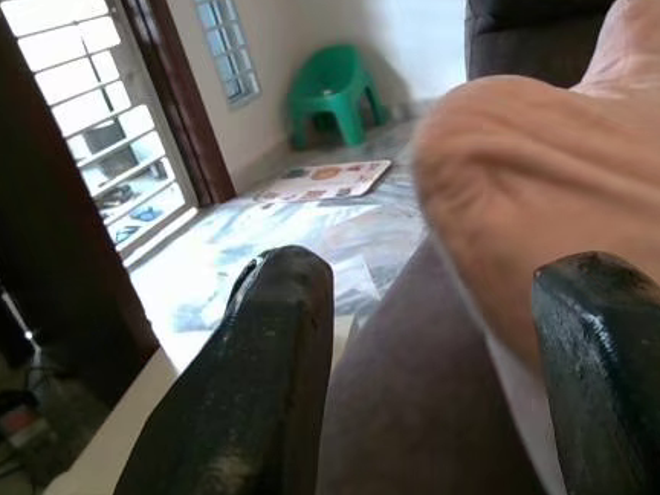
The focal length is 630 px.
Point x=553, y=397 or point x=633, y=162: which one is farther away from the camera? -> point x=633, y=162
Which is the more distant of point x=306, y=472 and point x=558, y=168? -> point x=558, y=168
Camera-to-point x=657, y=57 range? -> approx. 404mm
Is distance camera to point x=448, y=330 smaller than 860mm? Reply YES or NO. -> YES
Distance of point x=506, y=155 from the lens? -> approx. 217mm
